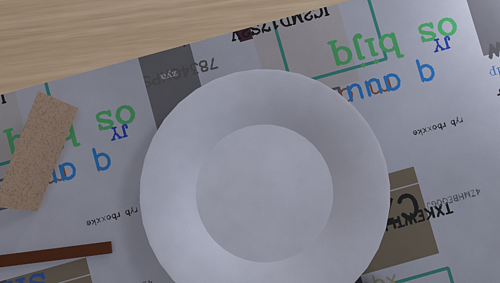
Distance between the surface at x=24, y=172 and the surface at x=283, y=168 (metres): 0.171 m
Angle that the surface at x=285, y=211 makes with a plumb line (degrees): 90 degrees
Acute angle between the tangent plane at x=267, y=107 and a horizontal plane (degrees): 24 degrees
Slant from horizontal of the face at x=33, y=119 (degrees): 76 degrees
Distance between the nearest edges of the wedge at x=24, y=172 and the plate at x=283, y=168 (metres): 0.061 m
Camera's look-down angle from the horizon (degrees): 86 degrees
